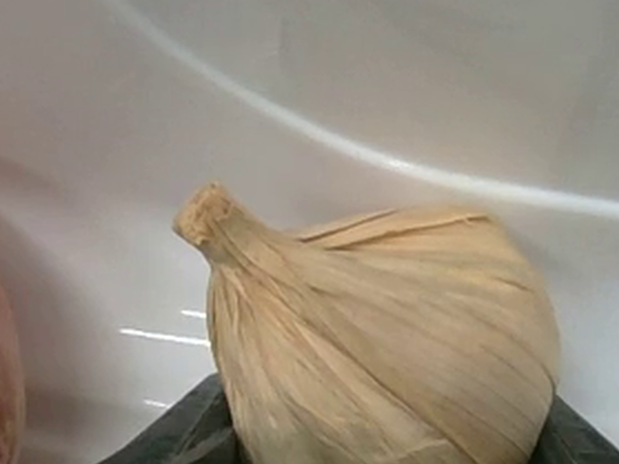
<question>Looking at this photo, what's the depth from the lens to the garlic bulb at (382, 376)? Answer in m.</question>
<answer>Around 0.109 m.</answer>
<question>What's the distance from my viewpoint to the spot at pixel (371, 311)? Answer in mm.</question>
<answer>Around 111 mm.</answer>
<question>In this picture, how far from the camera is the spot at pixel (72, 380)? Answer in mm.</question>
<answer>Around 155 mm.</answer>
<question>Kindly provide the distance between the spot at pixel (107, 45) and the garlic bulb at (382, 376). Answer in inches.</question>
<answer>Around 2.3 in.</answer>
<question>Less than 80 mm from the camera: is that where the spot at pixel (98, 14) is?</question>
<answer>No.</answer>
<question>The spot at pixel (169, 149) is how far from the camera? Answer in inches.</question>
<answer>Around 5.5 in.</answer>
